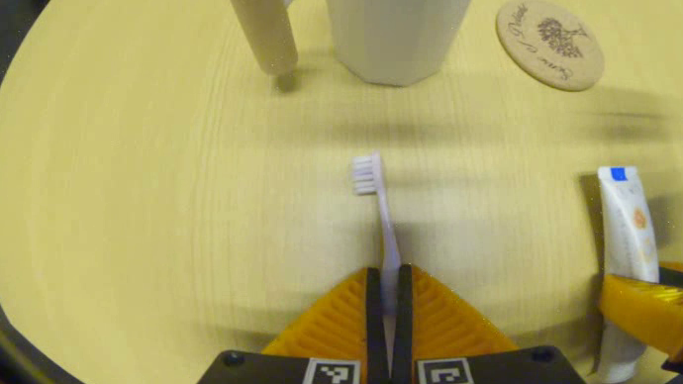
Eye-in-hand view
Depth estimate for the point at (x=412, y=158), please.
17.3 cm.
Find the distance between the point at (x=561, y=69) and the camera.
17.0 cm.
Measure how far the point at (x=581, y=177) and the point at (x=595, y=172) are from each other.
1.4 cm.
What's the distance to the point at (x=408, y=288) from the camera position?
13.1 cm.
